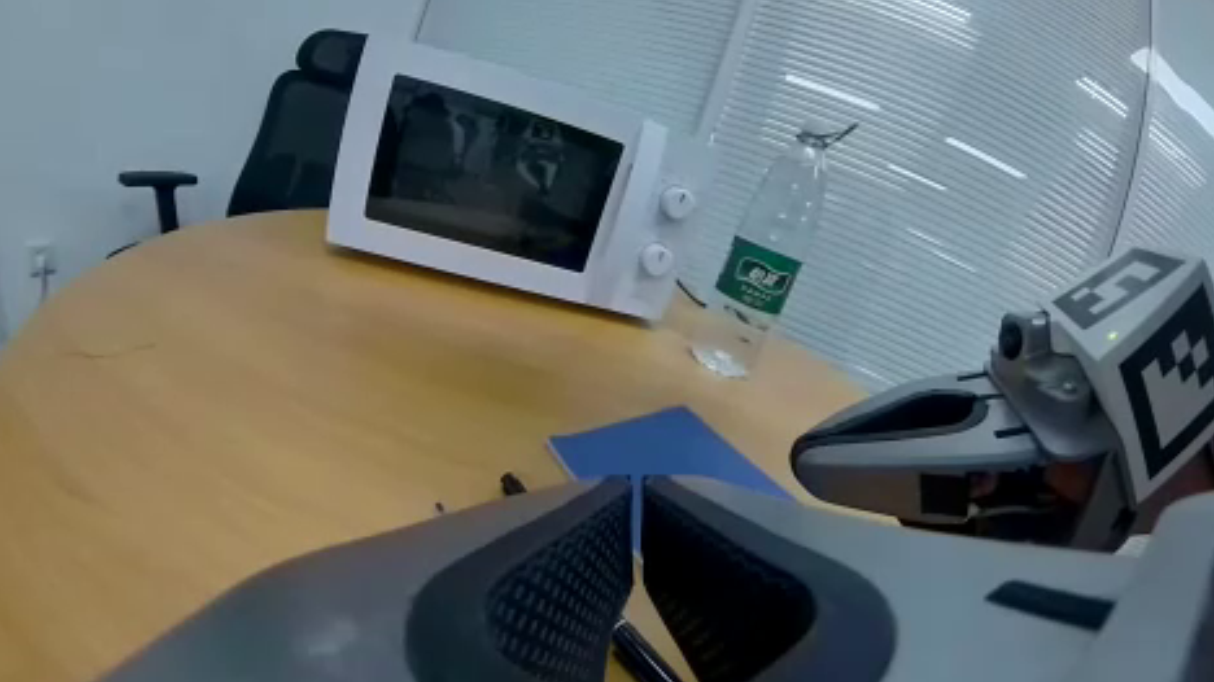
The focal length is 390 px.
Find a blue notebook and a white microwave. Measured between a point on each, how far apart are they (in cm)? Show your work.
Blue notebook: at (667, 442), depth ≈ 29.8 cm
White microwave: at (478, 169), depth ≈ 40.9 cm
Gap across the image ≈ 32.2 cm
Depth gap = 40.9 − 29.8 = 11.1 cm
Total distance = √(gap across the image² + depth gap²) = √(32.2² + 11.1²) = 34.1 cm
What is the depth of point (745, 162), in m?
0.881
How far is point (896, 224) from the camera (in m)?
0.785
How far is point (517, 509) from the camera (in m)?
0.083
